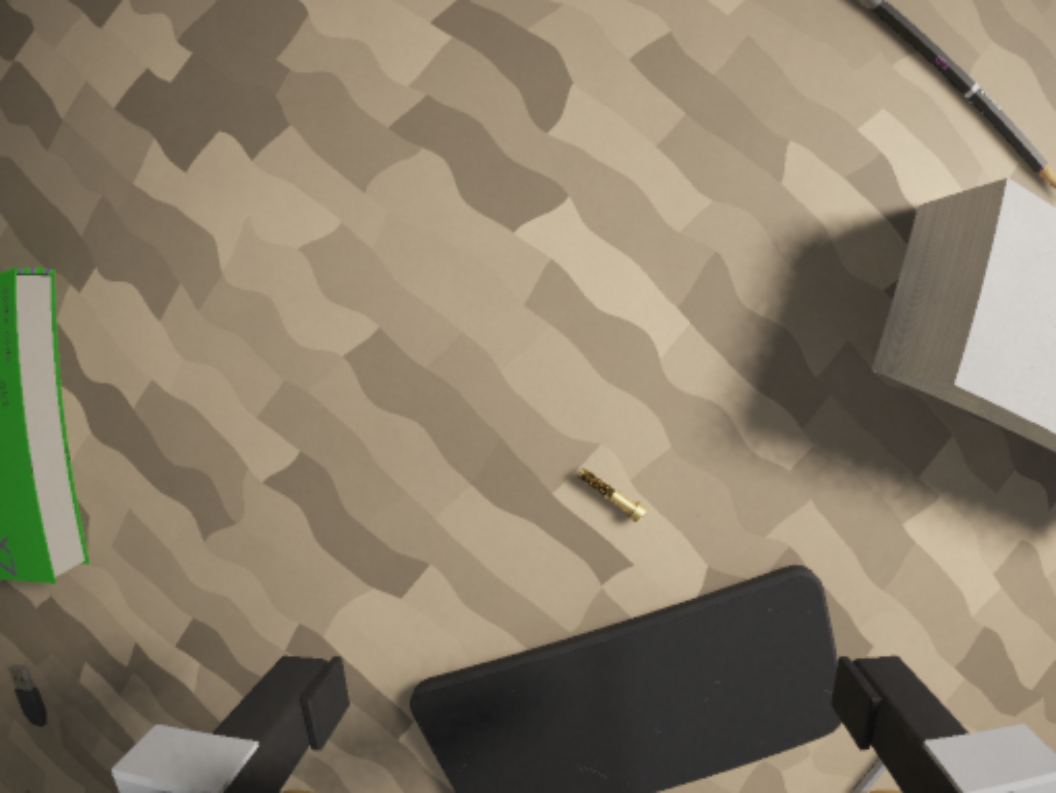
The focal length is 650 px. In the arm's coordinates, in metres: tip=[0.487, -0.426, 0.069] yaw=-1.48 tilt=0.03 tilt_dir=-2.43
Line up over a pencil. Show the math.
Pencil: pixel (955, 77)
Going straight down, the gripper lands at: (585, 560)
Error right in the picture ≈ 0.128 m
Error up in the picture ≈ 0.172 m
Picture right, in the arm's axes = (cos(yaw), sin(yaw)) = (cos(-1.48), sin(-1.48)) = (0.091, -0.996)
Picture up, in the arm's axes = (-sin(yaw), cos(yaw)) = (0.996, 0.091)
Move = error right × picture right + error up × picture up = 0.128 × (0.091, -0.996) + 0.172 × (0.996, 0.091) = (0.183, -0.112) m
Goal = tip + move = (0.487, -0.426) + (0.183, -0.112) = (0.670, -0.538) m
Distance to move = √(0.183² + (-0.112)²) = 0.215 m
Lined up to begin with (within 0.02 m)? 0.215 ≥ 0.02, so no
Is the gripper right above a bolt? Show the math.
Bolt: pixel (613, 495)
Going straight down, the gripper lands at: (585, 560)
Error right in the picture ≈ 0.008 m
Error up in the picture ≈ 0.023 m
Picture right, in the arm's axes = (cos(yaw), sin(yaw)) = (cos(-1.48), sin(-1.48)) = (0.091, -0.996)
Picture up, in the arm's axes = (-sin(yaw), cos(yaw)) = (0.996, 0.091)
Move = error right × picture right + error up × picture up = 0.008 × (0.091, -0.996) + 0.023 × (0.996, 0.091) = (0.024, -0.006) m
Goal = tip + move = (0.487, -0.426) + (0.024, -0.006) = (0.511, -0.432) m
Distance to move = √(0.024² + (-0.006)²) = 0.025 m
Lined up (within 0.02 m)? 0.025 ≥ 0.02, so no
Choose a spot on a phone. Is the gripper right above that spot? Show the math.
Phone: pixel (640, 700)
Going straight down, the gripper lands at: (585, 560)
Error right in the picture ≈ 0.019 m
Error up in the picture ≈ -0.050 m
Picture right, in the arm's axes = (cos(yaw), sin(yaw)) = (cos(-1.48), sin(-1.48)) = (0.091, -0.996)
Picture up, in the arm's axes = (-sin(yaw), cos(yaw)) = (0.996, 0.091)
Move = error right × picture right + error up × picture up = 0.019 × (0.091, -0.996) + (-0.050) × (0.996, 0.091) = (-0.048, -0.023) m
Goal = tip + move = (0.487, -0.426) + (-0.048, -0.023) = (0.439, -0.449) m
Distance to move = √((-0.048)² + (-0.023)²) = 0.053 m
Lined up (within 0.02 m)? 0.053 ≥ 0.02, so no
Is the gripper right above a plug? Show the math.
Plug: pixel (27, 696)
Going straight down, the gripper lands at: (585, 560)
Error right in the picture ≈ -0.271 m
Error up in the picture ≈ -0.076 m
Picture right, in the arm's axes = (cos(yaw), sin(yaw)) = (cos(-1.48), sin(-1.48)) = (0.091, -0.996)
Picture up, in the arm's axes = (-sin(yaw), cos(yaw)) = (0.996, 0.091)
Move = error right × picture right + error up × picture up = -0.271 × (0.091, -0.996) + (-0.076) × (0.996, 0.091) = (-0.100, 0.263) m
Goal = tip + move = (0.487, -0.426) + (-0.100, 0.263) = (0.387, -0.163) m
Distance to move = √((-0.100)² + 0.263²) = 0.281 m
Lined up (within 0.02 m)? 0.281 ≥ 0.02, so no
